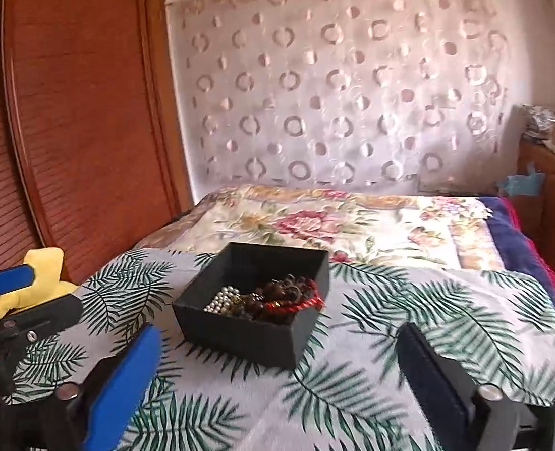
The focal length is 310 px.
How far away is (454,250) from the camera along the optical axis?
0.913 metres

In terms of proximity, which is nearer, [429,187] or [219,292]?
[219,292]

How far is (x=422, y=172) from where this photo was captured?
194.0cm

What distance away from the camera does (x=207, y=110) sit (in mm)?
2204

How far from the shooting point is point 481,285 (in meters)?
0.323

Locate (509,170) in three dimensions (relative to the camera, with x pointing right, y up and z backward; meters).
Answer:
(1.592, 0.407, -1.683)

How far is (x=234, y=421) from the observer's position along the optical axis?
8.58 inches

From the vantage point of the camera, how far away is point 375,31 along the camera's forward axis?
1639mm

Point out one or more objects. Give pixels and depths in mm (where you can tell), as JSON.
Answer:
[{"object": "wooden wardrobe", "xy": [29, 105], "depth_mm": 672}, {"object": "jewelry", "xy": [267, 297]}]

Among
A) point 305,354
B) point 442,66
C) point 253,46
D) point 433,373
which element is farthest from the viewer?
point 253,46

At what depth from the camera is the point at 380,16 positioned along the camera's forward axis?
1581mm

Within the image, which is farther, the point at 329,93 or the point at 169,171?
the point at 329,93

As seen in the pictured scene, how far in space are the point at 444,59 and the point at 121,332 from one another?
212.4 centimetres

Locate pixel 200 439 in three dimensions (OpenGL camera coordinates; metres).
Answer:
(-0.063, -0.172, -0.202)

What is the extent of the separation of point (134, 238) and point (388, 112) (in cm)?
167.2

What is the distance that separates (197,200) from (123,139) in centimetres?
141.2

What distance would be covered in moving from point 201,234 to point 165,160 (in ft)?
1.609

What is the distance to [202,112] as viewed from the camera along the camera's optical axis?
7.269ft
